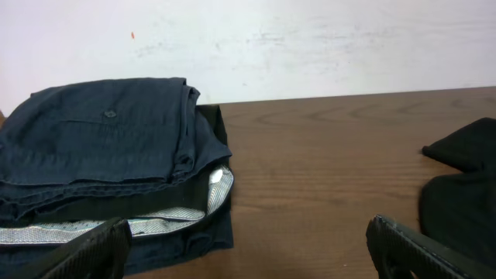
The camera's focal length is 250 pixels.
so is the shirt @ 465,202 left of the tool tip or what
No
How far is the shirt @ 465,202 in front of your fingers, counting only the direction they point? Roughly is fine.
7 in
